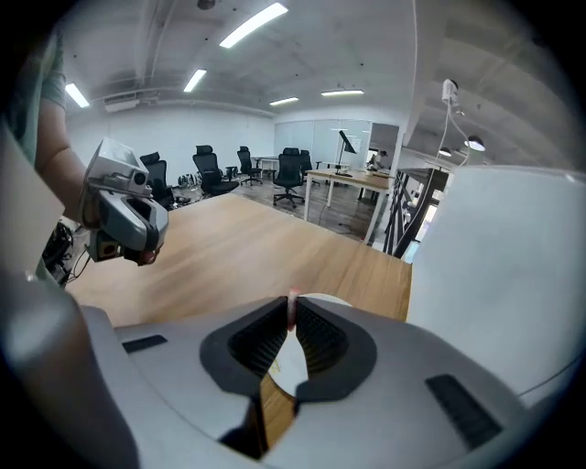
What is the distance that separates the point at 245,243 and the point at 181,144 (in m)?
5.419

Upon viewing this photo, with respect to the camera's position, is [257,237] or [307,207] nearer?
[257,237]

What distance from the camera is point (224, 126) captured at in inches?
161.04

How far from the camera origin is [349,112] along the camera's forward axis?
3723 mm

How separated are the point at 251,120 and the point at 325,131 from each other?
307.4cm

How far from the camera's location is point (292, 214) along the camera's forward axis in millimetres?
2324

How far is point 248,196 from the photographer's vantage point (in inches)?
123.33

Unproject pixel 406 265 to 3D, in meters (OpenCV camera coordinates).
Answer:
(0.301, 0.093, 0.301)

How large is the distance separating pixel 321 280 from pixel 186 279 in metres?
0.282

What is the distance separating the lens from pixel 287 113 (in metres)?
4.848

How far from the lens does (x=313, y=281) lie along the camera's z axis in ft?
0.860

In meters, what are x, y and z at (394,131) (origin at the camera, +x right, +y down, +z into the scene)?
(3.297, -3.265, 3.358)

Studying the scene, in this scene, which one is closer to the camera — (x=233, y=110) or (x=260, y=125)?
(x=233, y=110)

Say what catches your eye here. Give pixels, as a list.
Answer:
- plate [332, 301]
- shrimp [290, 305]

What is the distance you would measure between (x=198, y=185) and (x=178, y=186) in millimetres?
725

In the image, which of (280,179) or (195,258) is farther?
(280,179)

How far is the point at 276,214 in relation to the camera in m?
0.512

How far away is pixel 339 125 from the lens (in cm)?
411.7
